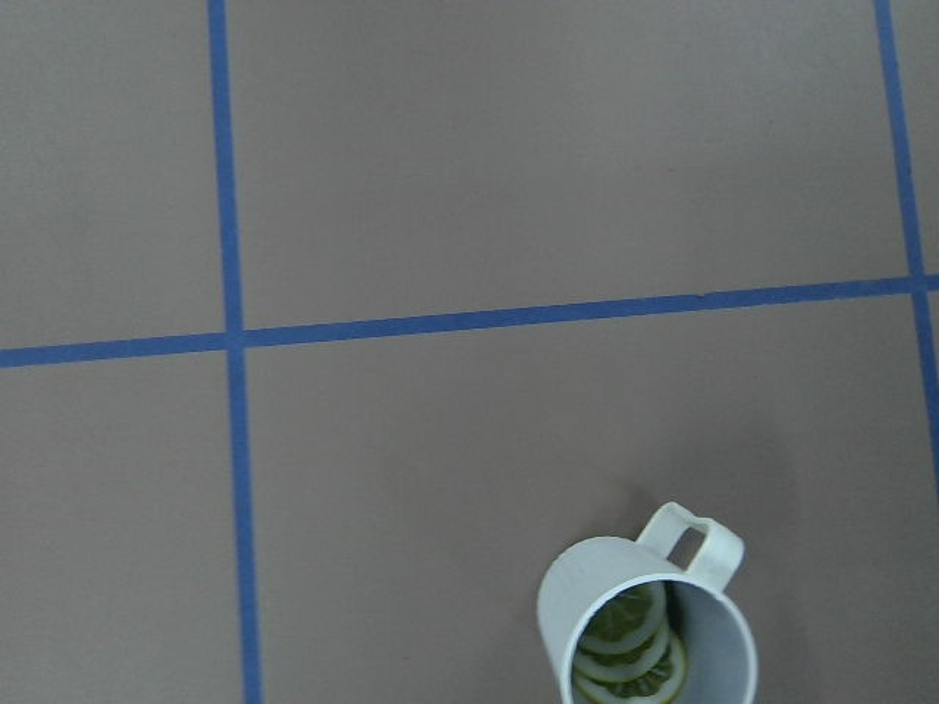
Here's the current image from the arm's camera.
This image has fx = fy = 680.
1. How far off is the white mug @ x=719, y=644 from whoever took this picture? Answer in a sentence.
The distance from the camera to the white mug @ x=719, y=644 comes out to 0.318 metres.
